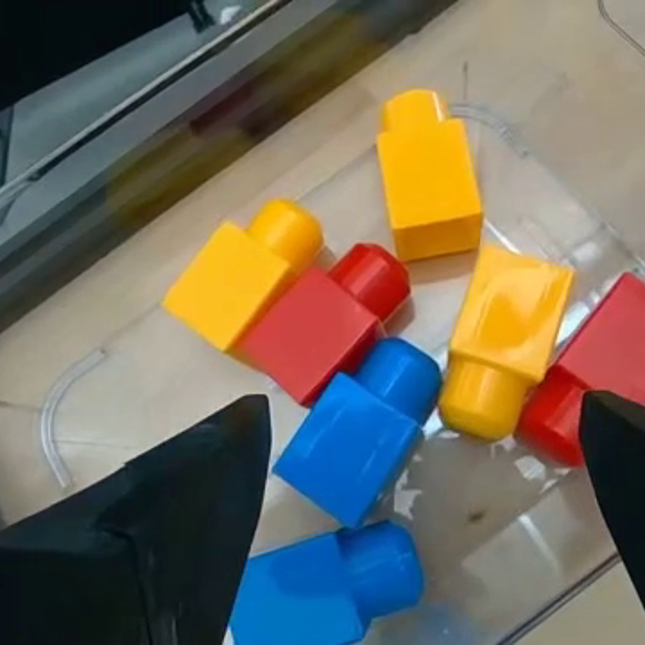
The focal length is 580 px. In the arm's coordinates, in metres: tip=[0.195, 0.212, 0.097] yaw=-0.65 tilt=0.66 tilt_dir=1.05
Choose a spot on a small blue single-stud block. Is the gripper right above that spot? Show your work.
Small blue single-stud block: at (343, 457)
Going straight down, the gripper lands at: (428, 469)
Error right in the image ≈ -0.026 m
Error up in the image ≈ 0.001 m
Image right, in the arm's axes = (cos(yaw), sin(yaw)) = (cos(-0.65), sin(-0.65)) = (0.796, -0.605)
Image up, in the arm's axes = (-sin(yaw), cos(yaw)) = (0.605, 0.796)
Move = error right × image right + error up × image up = -0.026 × (0.796, -0.605) + 0.001 × (0.605, 0.796) = (-0.020, 0.017) m
Goal = tip + move = (0.195, 0.212) + (-0.020, 0.017) = (0.175, 0.229) m
Distance to move = √((-0.020)² + 0.017²) = 0.026 m
Lined up (within 0.02 m)? 0.026 ≥ 0.02, so no
